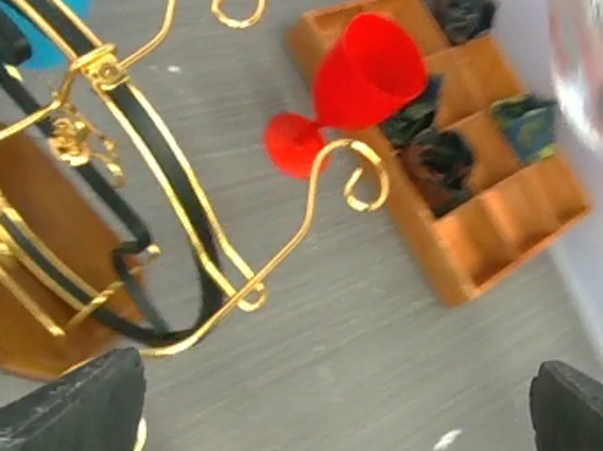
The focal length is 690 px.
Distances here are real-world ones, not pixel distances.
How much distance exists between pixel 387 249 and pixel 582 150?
31.0 cm

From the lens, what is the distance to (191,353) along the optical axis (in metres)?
0.596

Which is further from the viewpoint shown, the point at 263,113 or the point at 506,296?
the point at 506,296

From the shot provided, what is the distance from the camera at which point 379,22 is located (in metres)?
0.615

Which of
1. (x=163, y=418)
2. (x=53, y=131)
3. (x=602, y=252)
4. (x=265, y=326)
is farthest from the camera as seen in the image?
(x=602, y=252)

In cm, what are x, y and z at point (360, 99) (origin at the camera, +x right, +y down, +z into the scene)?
(5.1, -10.6, 59.4)

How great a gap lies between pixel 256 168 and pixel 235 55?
5.00 inches

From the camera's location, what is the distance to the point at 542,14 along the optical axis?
858mm

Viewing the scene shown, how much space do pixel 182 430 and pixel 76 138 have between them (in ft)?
0.938

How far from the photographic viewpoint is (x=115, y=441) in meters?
0.129

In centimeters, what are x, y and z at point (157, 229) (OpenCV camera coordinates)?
(-12.6, 0.5, 62.3)

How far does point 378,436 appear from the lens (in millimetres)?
647

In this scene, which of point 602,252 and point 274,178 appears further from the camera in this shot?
point 602,252

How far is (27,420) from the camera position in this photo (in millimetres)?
100

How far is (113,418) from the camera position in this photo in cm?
12.8

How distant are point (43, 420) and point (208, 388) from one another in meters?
0.505

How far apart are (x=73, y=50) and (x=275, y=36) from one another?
1.558 ft

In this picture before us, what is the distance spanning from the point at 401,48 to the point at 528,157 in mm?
274

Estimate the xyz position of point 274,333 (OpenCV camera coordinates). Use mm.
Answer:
(-25, 101, 638)

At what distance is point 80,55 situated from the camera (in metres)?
0.320

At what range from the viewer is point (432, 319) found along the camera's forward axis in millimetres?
729

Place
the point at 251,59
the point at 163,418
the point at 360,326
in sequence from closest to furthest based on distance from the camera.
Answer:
the point at 163,418 < the point at 360,326 < the point at 251,59

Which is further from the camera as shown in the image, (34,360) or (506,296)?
(506,296)
